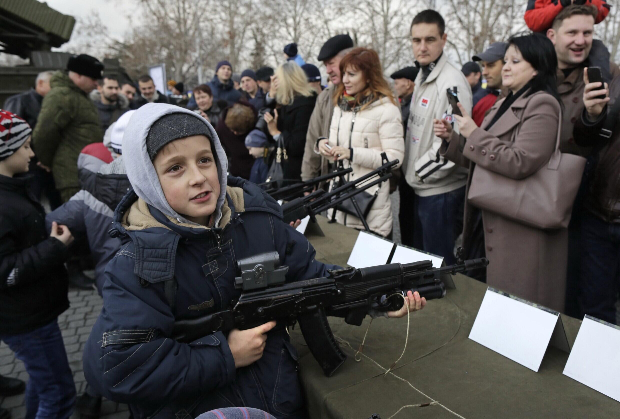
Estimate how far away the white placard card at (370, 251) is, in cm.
236.7
